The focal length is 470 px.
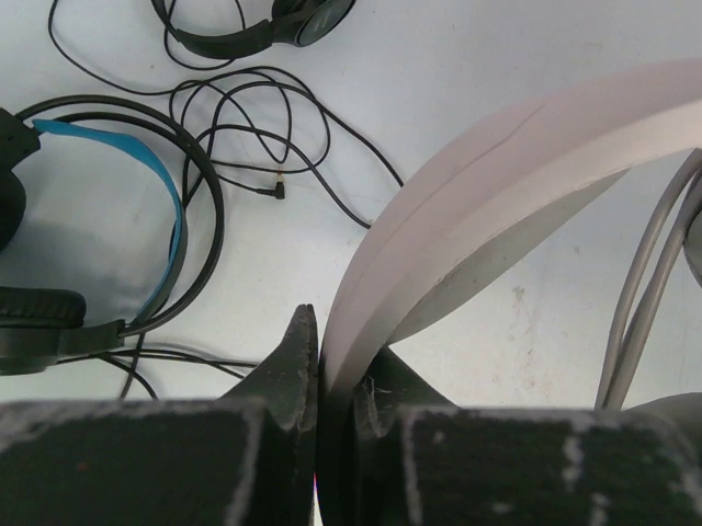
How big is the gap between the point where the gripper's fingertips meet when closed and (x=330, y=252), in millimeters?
246

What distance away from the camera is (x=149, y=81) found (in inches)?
15.20

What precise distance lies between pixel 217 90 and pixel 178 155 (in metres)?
0.063

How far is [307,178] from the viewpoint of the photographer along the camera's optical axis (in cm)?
39.8

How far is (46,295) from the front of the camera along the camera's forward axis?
29.0 centimetres

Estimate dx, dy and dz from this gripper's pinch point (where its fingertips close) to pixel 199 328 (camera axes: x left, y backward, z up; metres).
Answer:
(0.116, -0.220, -0.033)

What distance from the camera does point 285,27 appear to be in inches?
14.30

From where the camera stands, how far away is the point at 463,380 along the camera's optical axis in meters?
0.399

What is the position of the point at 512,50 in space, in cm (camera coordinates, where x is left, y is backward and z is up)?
(-15.2, -44.4, 20.0)

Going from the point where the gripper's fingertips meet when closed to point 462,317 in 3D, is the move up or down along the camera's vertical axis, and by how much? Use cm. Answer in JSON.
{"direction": "down", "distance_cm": 2.8}

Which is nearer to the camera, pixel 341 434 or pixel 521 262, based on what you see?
pixel 341 434

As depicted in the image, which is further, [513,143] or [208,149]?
[208,149]

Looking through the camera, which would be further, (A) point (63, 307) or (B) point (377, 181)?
(B) point (377, 181)

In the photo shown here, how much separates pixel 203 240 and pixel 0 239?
0.146 meters

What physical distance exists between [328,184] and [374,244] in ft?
1.021

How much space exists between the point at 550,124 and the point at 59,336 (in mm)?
318

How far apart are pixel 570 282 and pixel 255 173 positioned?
0.966 feet

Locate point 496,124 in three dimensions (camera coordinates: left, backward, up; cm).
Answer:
(-2.9, -9.3, 2.7)

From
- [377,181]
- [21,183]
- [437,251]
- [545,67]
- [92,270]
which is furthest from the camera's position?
[545,67]

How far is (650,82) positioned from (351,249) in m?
0.322

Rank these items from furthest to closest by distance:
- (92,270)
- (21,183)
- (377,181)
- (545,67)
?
(545,67)
(377,181)
(92,270)
(21,183)

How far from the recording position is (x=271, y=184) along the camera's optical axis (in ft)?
1.286

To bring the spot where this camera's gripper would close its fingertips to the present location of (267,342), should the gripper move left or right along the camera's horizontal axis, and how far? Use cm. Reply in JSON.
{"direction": "left", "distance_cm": 6.3}

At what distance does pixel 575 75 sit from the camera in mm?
451

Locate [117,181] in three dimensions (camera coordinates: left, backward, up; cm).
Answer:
(18.6, -37.3, 6.5)

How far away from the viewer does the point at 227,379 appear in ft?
1.209

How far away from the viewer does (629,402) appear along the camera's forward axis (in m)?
0.420
